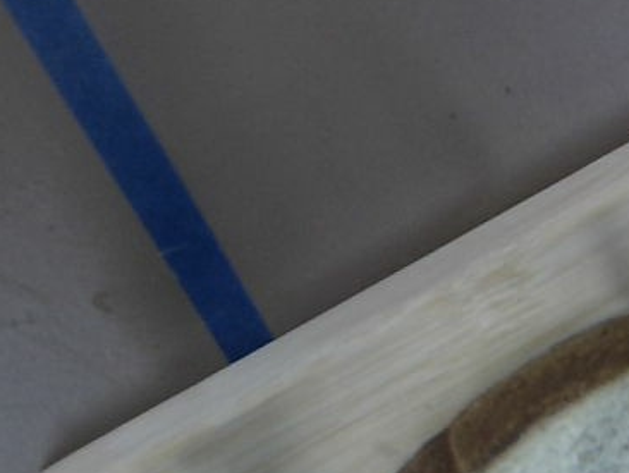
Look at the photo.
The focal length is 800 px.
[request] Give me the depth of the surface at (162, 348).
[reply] About 6.0 inches from the camera.
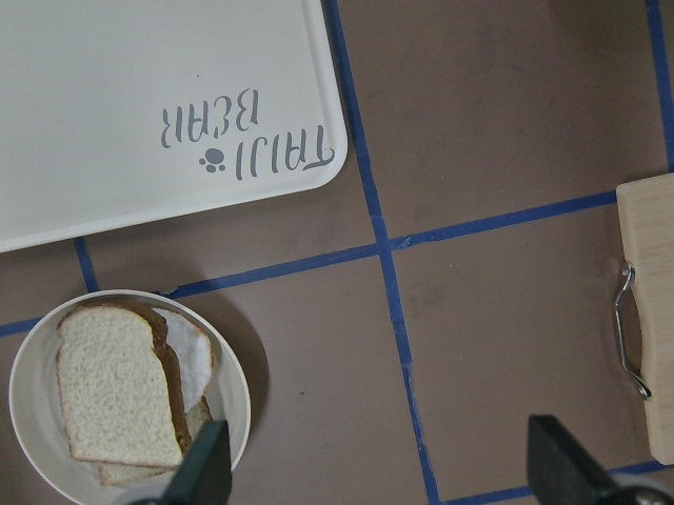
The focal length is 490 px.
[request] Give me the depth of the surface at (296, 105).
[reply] About 15.1 inches from the camera.
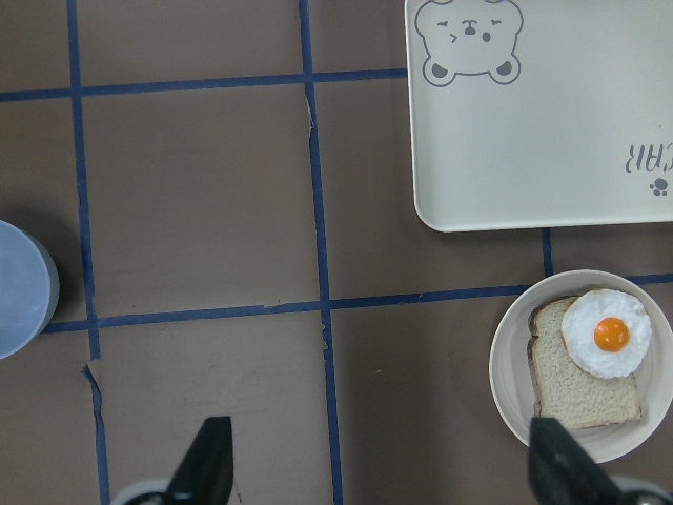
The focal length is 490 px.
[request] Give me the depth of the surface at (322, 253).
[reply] About 20.2 inches from the camera.
